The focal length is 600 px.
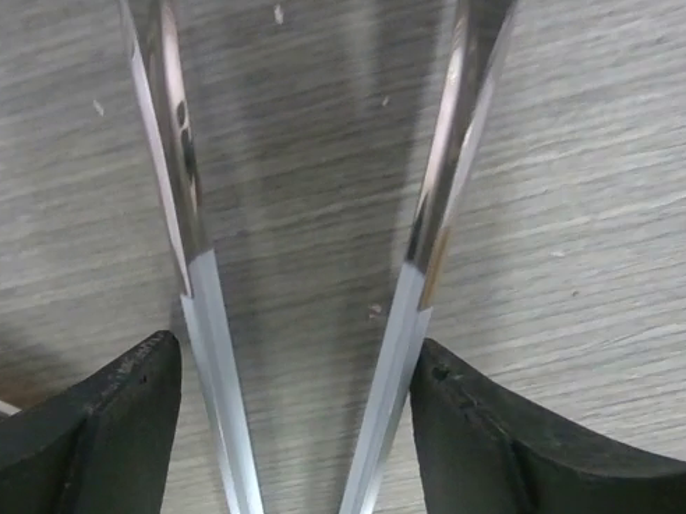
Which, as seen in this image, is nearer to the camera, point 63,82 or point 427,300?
point 63,82

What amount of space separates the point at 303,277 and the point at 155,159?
0.144ft

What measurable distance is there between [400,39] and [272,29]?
0.026m

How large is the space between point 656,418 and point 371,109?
0.115 meters

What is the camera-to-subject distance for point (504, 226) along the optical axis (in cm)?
14.3

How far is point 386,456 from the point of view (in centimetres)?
16.3

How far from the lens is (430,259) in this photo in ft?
0.460

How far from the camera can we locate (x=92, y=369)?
15.4 cm

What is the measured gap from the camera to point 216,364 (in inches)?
5.92

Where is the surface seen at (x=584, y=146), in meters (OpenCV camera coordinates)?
(0.053, -0.024, 0.136)

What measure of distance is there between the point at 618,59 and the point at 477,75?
30 millimetres

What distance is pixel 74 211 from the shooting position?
13.6cm

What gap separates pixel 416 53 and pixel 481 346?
74 millimetres

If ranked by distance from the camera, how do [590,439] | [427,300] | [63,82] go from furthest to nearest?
1. [427,300]
2. [63,82]
3. [590,439]

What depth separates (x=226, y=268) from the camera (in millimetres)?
144

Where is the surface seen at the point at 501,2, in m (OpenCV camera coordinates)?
(0.031, -0.050, 0.122)

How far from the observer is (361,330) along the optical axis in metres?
0.152

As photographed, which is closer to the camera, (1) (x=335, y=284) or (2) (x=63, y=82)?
(2) (x=63, y=82)

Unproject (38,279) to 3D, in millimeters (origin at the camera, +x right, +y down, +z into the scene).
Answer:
(-75, 5, 143)

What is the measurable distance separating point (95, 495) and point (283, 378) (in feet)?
0.243

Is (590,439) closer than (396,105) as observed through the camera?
Yes

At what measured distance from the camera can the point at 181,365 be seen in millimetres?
150

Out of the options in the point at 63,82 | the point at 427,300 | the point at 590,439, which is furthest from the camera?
the point at 427,300
